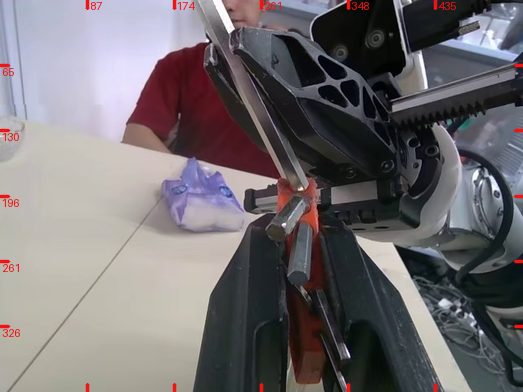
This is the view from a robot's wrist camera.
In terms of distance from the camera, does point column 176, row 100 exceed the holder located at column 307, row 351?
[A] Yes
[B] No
A
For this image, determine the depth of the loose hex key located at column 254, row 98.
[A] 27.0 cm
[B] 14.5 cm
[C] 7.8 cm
C
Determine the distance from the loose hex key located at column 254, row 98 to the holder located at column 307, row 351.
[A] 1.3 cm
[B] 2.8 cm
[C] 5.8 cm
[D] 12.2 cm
C
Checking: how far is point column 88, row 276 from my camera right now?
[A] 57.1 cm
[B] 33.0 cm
B
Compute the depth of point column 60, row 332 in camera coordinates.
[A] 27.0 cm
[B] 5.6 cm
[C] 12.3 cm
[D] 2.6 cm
A
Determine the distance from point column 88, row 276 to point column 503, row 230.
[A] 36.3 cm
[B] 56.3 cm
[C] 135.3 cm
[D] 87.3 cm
A
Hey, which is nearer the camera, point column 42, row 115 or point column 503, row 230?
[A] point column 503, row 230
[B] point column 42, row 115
A
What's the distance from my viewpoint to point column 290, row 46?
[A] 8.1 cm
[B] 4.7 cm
A
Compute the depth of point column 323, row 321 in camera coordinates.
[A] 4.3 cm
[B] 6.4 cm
B
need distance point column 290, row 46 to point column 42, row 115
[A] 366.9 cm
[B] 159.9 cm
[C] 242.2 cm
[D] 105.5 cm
D
